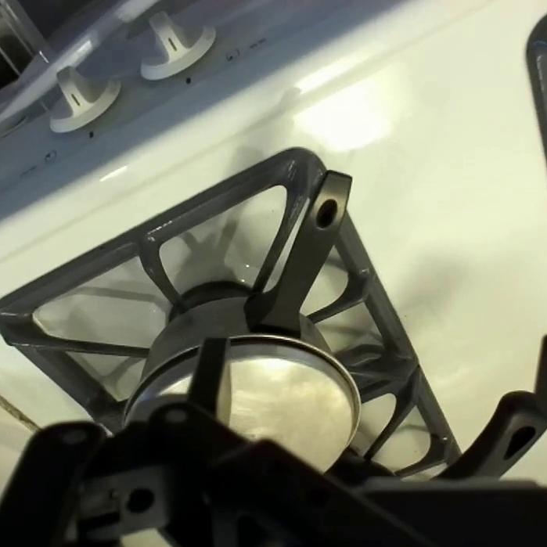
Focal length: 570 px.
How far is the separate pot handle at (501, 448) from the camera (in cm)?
35.5
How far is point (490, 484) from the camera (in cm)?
9.8
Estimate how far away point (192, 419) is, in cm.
11.4
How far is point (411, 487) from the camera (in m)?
0.097
